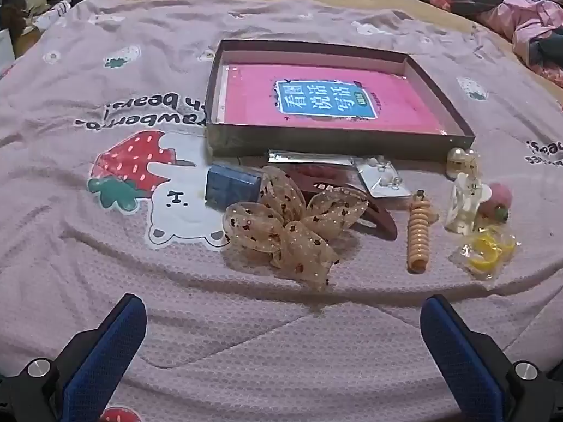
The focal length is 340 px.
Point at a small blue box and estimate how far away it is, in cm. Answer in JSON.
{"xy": [228, 186], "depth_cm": 27.0}
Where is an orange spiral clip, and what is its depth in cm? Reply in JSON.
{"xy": [422, 215], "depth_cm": 28.2}
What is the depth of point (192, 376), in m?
0.19
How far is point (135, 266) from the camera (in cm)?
23.4
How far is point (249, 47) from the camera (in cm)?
46.2
